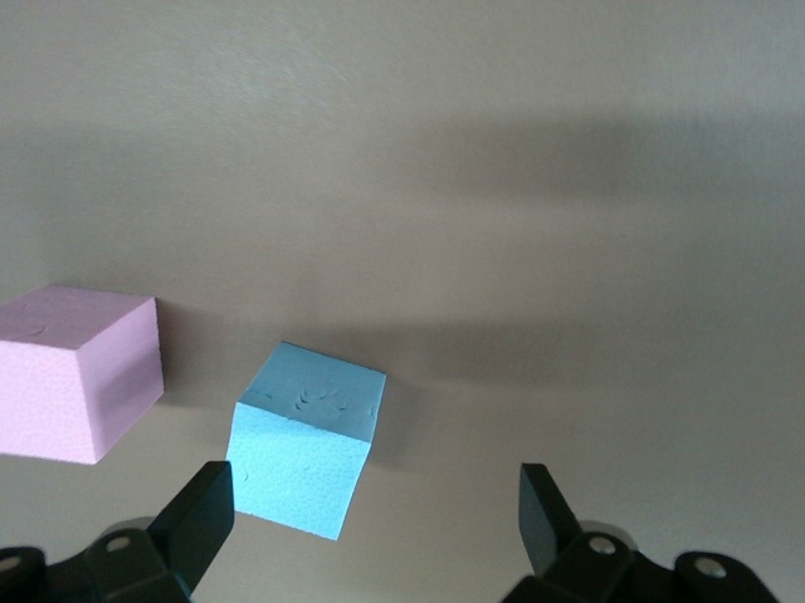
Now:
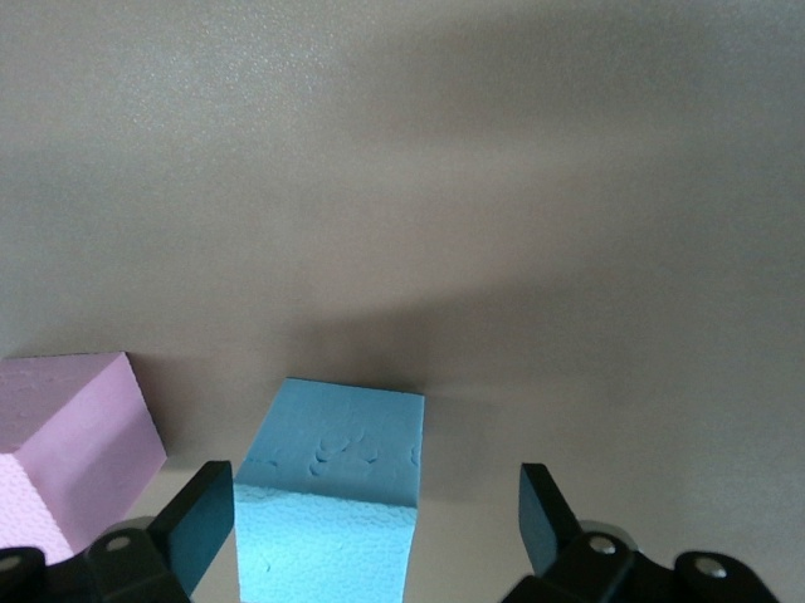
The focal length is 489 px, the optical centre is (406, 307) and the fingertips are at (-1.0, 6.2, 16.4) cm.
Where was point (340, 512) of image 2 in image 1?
[314, 438]
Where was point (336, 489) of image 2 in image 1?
[313, 421]
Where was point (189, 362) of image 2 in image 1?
[204, 315]
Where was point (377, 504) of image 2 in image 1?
[343, 436]
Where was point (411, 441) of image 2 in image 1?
[372, 402]
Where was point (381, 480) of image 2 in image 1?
[347, 422]
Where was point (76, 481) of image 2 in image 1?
[106, 386]
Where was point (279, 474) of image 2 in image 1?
[272, 403]
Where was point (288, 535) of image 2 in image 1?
[269, 452]
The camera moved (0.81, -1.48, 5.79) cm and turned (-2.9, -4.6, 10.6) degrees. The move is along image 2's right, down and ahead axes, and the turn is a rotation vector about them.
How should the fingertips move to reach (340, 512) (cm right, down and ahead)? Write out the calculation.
Same point in image 1: (314, 438)
Lens distortion: small
With the camera's turn undone = (314, 438) rotated by (2.9, 4.6, -10.6) degrees = (378, 422)
Parallax in y = 422 − 512 = -90 px
Pixels from centre = 422 − 307 = 115 px
Depth = (focal length × move down − pixels from centre × move ahead) / parallax = (489 × (-1.48) − 115 × 5.79) / (-90) = (-723.72 − 665.85) / (-90) = -1389.57 / (-90) = 15.4 cm
Right of the camera = (x − centre x) × depth / focal length = (340 − 406) × 15.4 / 489 = -2.1 cm
Down from the camera = (y − centre y) × depth / focal length = (512 − 307) × 15.4 / 489 = 6.5 cm
Offset = (right, down, depth) − fingertips = (-2.1, 6.5, 15.4) − (-1.0, 6.2, 16.4) = (-1.1, 0.3, -1.0) cm
Between the fingers? yes
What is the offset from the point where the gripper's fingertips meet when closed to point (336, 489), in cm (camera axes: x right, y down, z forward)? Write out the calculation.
Same point in image 1: (313, 421)
Lens distortion: small
With the camera's turn undone = (313, 421) rotated by (2.9, 4.6, -10.6) degrees = (373, 405)
Parallax in y = 405 − 489 = -84 px
Pixels from centre = 405 − 307 = 98 px
Depth = (focal length × move down − pixels from centre × move ahead) / parallax = (489 × (-1.48) − 98 × 5.79) / (-84) = (-723.72 − 567.42) / (-84) = -1291.14 / (-84) = 15.4 cm
Right of the camera = (x − centre x) × depth / focal length = (336 − 406) × 15.4 / 489 = -2.2 cm
Down from the camera = (y − centre y) × depth / focal length = (489 − 307) × 15.4 / 489 = 5.7 cm
Offset = (right, down, depth) − fingertips = (-2.2, 5.7, 15.4) − (-1.0, 6.2, 16.4) = (-1.2, -0.5, -1.0) cm
Between the fingers? yes
